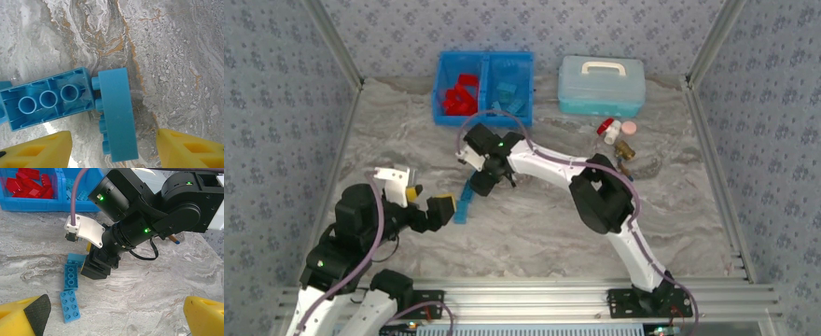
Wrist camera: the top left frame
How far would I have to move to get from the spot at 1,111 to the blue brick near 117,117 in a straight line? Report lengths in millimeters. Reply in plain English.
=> The actual distance between the spot at 1,111 and the blue brick near 117,117 is close to 87 millimeters.
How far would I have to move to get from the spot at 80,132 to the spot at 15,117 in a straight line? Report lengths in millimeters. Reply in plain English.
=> The actual distance between the spot at 80,132 and the spot at 15,117 is close to 53 millimeters.
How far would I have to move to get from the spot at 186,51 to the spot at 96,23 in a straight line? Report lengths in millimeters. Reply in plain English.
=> The actual distance between the spot at 186,51 and the spot at 96,23 is close to 84 millimeters.
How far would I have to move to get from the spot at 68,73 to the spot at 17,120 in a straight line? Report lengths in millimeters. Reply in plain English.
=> The actual distance between the spot at 68,73 and the spot at 17,120 is close to 53 millimeters.
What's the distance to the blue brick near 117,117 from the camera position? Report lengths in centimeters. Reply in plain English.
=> Looking through the camera, the blue brick near 117,117 is about 9.2 centimeters away.
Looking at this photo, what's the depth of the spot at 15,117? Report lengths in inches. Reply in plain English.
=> From the lens, the spot at 15,117 is about 4.0 inches away.
